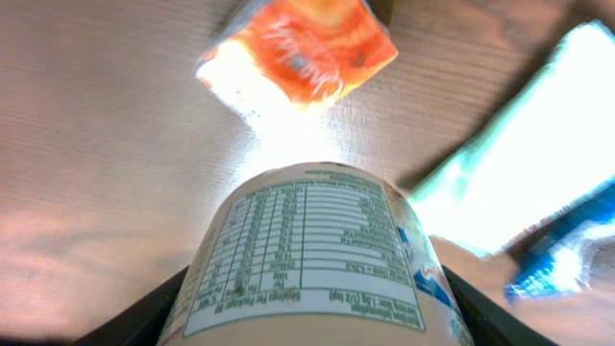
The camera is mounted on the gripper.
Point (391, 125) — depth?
Roughly 18.2 centimetres.
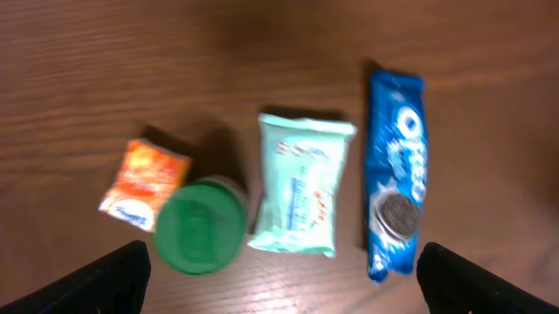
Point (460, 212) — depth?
Roughly 29.9 centimetres.
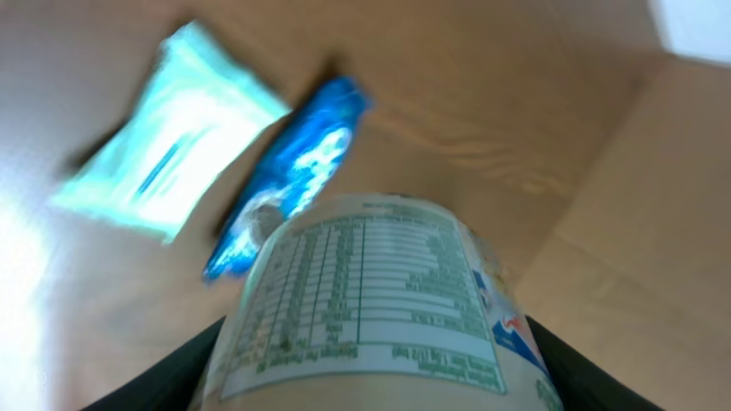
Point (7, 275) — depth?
Roughly 25.0 centimetres.
